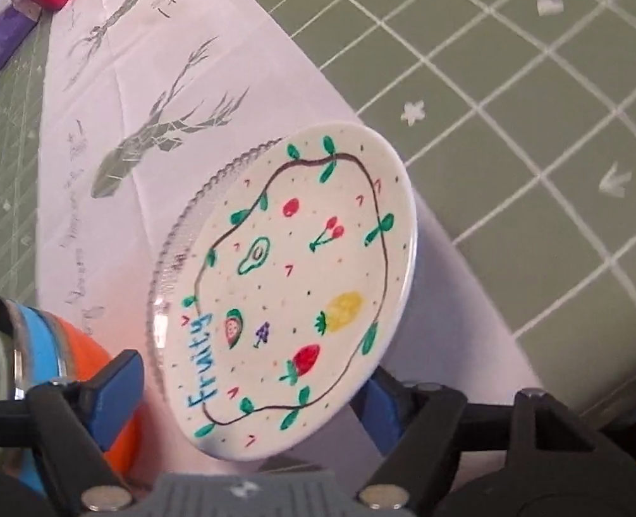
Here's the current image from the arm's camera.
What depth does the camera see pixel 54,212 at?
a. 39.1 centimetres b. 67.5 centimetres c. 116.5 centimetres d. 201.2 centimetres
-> a
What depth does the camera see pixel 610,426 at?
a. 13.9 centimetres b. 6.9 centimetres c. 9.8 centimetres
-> a
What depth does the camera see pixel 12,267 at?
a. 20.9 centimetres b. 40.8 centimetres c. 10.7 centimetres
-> b
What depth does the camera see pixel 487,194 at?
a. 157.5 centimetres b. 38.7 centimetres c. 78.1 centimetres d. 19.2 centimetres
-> d
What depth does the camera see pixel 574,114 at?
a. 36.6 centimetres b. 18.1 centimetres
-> b
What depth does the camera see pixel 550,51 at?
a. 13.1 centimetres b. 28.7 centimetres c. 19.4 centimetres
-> c
